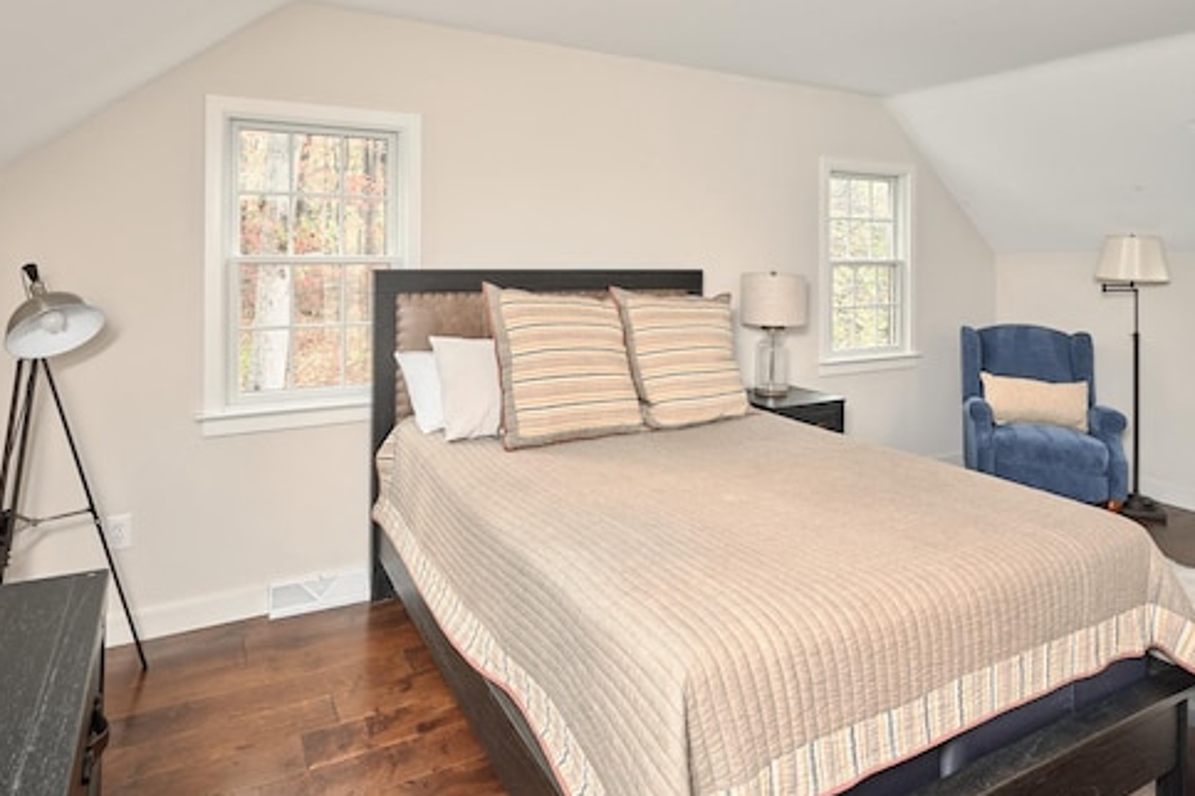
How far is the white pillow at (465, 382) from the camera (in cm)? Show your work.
Endpoints: (462, 337), (476, 439)
True span ≈ 38.3 cm
Apparent span = √((476 - 462)² + (439 - 337)²) = 103 px
Focal length ≈ 750 px
Depth = focal length × true span / apparent span = 750 × 38.3 / 103 = 278.9 cm
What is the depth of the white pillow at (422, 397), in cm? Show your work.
Endpoints: (413, 351), (430, 434)
True span ≈ 33.4 cm
Apparent span = √((430 - 413)² + (434 - 351)²) = 85 px
Depth = focal length × true span / apparent span = 750 × 33.4 / 85 = 294.7 cm
